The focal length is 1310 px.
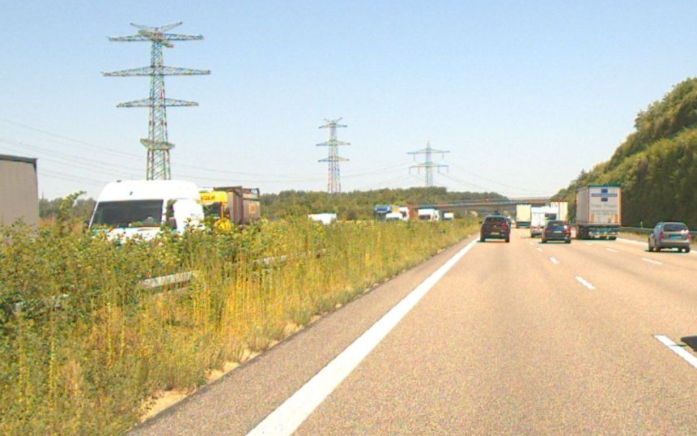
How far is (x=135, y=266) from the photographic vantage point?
1424cm

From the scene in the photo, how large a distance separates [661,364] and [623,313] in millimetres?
7788

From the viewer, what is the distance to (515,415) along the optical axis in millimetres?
10225

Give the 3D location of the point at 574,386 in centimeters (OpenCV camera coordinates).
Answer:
(209, 148, 1196)

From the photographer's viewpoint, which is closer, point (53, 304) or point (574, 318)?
point (53, 304)

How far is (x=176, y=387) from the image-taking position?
473 inches

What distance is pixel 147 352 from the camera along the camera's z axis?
11633mm

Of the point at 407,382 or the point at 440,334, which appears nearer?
the point at 407,382

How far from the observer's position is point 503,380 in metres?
12.4

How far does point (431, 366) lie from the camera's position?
13.7m

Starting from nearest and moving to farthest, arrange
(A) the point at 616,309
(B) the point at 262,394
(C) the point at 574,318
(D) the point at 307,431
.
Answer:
(D) the point at 307,431 < (B) the point at 262,394 < (C) the point at 574,318 < (A) the point at 616,309

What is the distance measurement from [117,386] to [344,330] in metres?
7.82

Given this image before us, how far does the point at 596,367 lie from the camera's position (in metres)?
13.6

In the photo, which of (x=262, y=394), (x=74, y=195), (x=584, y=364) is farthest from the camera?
(x=74, y=195)

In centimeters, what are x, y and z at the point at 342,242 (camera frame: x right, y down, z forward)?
(-11, 59, 3298)

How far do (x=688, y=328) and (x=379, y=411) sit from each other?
901cm

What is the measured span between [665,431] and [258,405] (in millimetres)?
3432

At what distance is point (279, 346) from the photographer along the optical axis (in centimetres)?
1583

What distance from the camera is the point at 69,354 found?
10357 mm

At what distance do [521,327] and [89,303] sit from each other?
762cm

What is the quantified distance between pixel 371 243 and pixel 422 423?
27438 mm

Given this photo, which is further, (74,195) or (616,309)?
(616,309)

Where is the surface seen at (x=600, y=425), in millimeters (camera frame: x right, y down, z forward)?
(1881, 1484, 9657)
